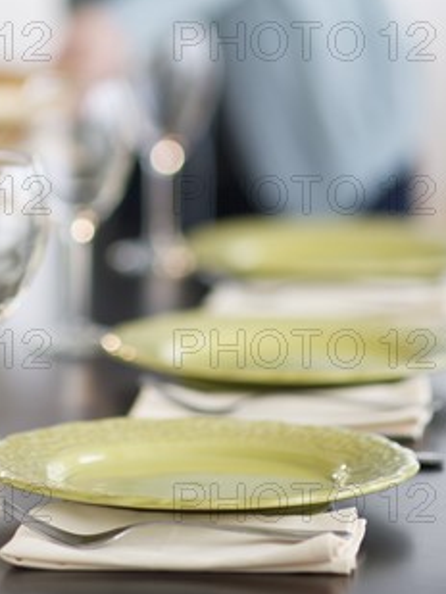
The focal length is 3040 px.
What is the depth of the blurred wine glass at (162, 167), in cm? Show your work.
Opposite edges: (183, 40), (142, 277)
Actual size: about 21.6 cm
Size in pixels = sqrt((183 - 142)^2 + (277 - 40)^2) = 241 px
Depth = focal length * actual size / size in pixels = 3040 * 21.6 / 241 = 272.5 cm
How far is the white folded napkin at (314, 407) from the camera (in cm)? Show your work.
Opposite edges: (130, 409), (434, 409)
Actual size: about 19.8 cm
Size in pixels = 434 - 130 = 304 px
Depth = focal length * actual size / size in pixels = 3040 * 19.8 / 304 = 198.0 cm
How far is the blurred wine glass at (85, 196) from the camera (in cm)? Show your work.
Opposite edges: (53, 78), (64, 357)
Actual size: about 21.4 cm
Size in pixels = sqrt((64 - 53)^2 + (357 - 78)^2) = 279 px
Depth = focal length * actual size / size in pixels = 3040 * 21.4 / 279 = 233.2 cm
